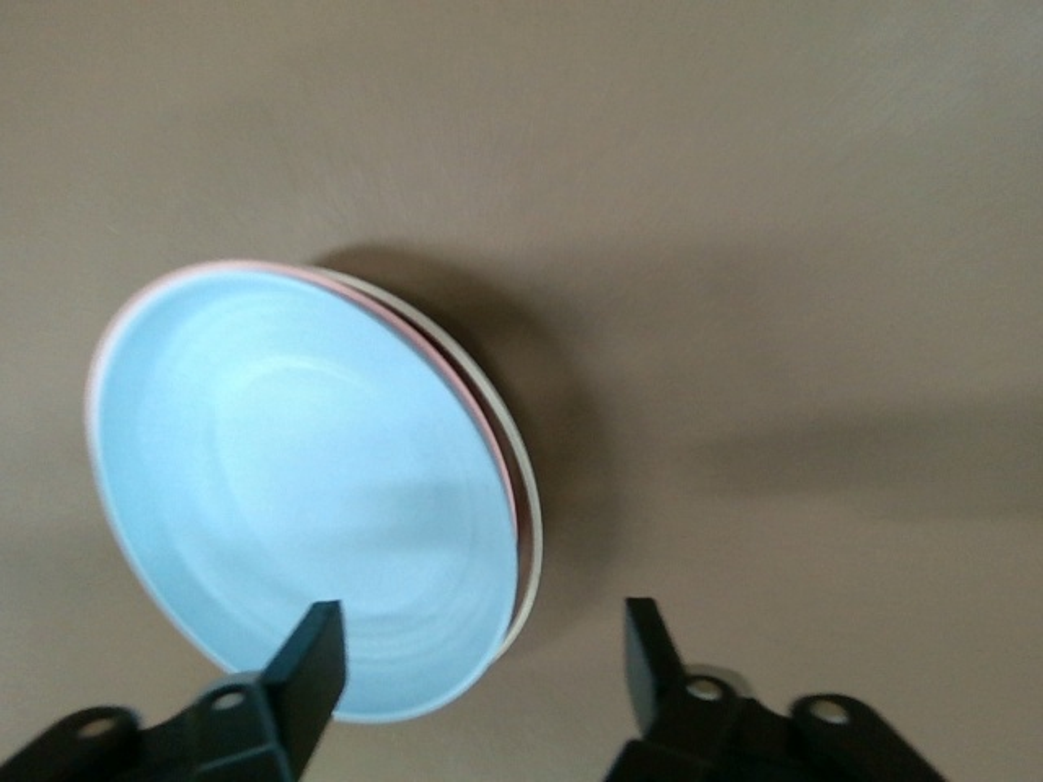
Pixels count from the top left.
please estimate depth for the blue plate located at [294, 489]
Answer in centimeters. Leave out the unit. 26.9
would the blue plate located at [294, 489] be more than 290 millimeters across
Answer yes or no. no
